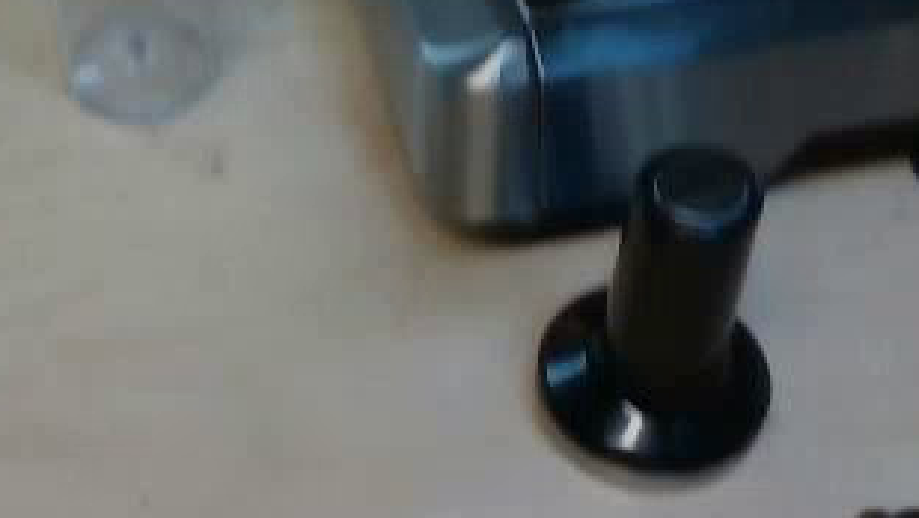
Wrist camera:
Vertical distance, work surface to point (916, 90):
0.031 m.
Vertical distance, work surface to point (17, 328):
0.000 m.
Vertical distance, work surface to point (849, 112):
0.028 m.
